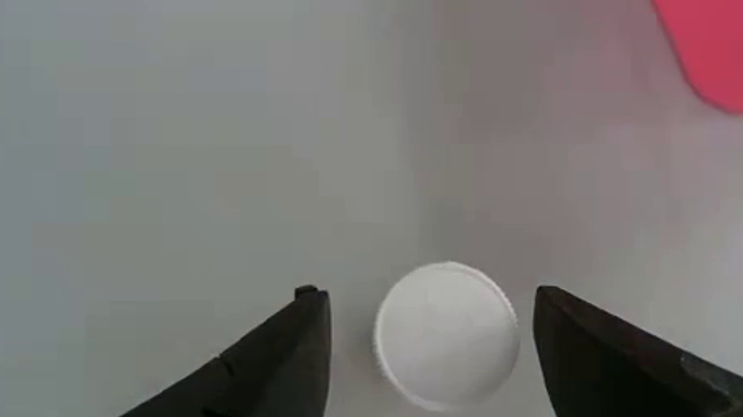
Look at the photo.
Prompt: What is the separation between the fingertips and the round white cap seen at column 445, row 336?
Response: About 0.012 m.

